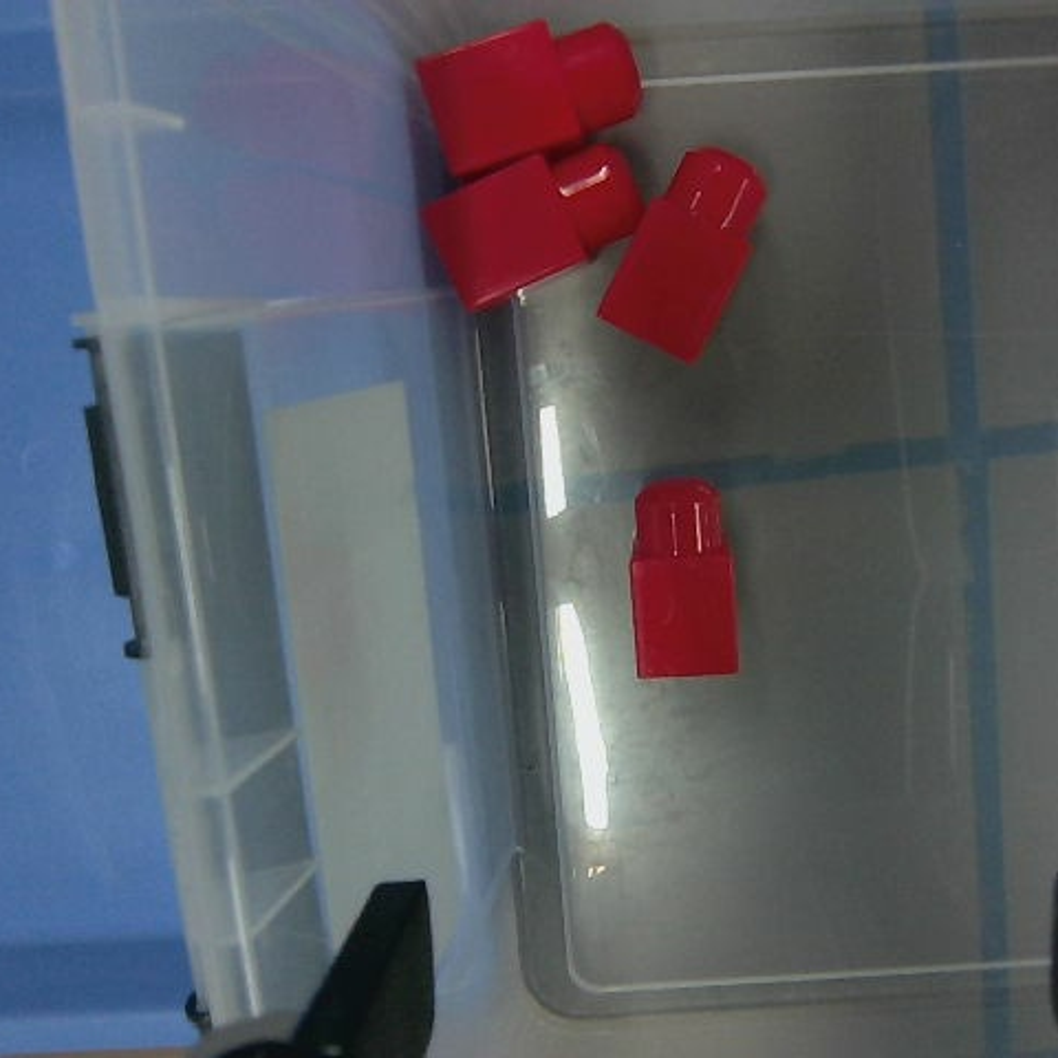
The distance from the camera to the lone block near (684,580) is 29.9 cm.
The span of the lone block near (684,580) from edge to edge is 3.1 cm.
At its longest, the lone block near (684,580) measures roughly 5.8 cm.
